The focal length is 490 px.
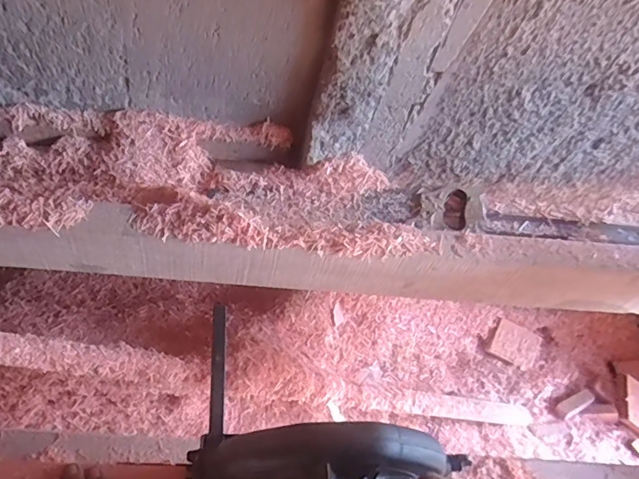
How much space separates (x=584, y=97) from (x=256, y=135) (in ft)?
1.898

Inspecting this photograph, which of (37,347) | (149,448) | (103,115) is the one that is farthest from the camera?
(103,115)

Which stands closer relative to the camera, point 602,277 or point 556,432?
point 602,277

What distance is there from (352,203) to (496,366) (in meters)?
0.839

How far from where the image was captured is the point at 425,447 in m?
0.425

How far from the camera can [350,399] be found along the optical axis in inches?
44.46

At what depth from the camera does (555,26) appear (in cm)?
83.2

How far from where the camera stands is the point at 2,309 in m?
0.977

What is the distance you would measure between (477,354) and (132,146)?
113.6 centimetres

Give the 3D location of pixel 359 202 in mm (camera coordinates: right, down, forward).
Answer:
(68, -69, 949)

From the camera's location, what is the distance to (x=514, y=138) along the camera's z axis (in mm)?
1020

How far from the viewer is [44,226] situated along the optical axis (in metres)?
0.701

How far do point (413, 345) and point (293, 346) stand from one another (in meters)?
0.406

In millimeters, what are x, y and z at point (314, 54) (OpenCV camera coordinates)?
(-13, -298, 815)

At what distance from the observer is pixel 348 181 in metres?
0.955

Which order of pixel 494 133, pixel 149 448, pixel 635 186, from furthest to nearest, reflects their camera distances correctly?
pixel 635 186 → pixel 494 133 → pixel 149 448

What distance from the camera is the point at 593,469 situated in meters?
0.700

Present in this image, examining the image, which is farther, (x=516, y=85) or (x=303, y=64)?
(x=516, y=85)

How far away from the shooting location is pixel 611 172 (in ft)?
3.755

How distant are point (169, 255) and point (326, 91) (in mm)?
382

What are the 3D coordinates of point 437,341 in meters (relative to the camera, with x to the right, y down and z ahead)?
(0.319, 0.289, 1.444)

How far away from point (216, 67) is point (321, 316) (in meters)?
0.638

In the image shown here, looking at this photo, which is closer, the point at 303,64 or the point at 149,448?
the point at 149,448
